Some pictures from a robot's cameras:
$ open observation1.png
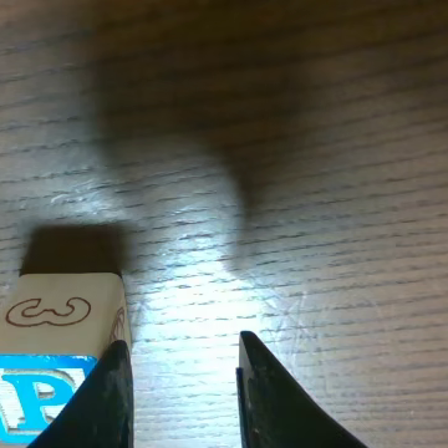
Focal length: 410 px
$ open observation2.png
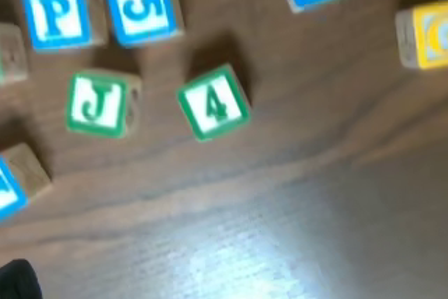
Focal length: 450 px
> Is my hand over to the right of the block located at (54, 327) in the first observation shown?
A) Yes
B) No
A
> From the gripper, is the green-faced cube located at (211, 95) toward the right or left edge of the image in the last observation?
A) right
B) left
B
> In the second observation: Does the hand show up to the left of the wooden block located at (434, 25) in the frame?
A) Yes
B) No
A
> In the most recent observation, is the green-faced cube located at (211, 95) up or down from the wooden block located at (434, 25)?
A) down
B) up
A
